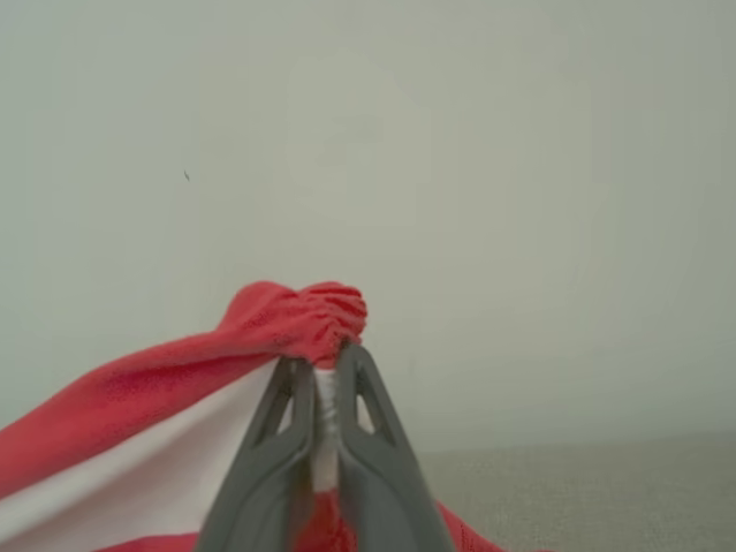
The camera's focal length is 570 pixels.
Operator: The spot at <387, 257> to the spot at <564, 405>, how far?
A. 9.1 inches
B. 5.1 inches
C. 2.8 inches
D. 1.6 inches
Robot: A
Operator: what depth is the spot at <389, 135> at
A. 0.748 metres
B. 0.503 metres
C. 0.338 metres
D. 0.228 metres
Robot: B
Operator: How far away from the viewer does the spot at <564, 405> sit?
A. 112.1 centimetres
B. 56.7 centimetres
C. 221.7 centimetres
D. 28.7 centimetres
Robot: B
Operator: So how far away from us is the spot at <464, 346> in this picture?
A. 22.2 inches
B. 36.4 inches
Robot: A
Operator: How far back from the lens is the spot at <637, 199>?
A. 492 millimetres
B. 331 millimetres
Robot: A
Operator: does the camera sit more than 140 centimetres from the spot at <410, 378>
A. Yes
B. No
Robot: B
